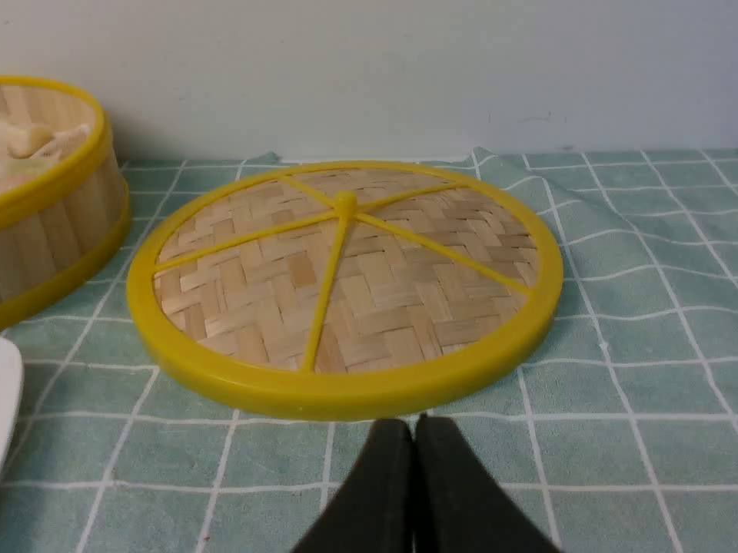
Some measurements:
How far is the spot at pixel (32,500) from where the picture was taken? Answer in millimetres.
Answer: 302 mm
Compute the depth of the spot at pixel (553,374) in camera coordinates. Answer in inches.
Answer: 14.0 in
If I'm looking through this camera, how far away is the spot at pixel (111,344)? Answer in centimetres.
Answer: 38.9 cm
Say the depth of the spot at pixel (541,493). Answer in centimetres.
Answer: 29.6 cm
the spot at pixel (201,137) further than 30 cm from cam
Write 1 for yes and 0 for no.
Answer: 1
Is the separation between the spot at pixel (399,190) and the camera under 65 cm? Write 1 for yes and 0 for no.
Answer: 1
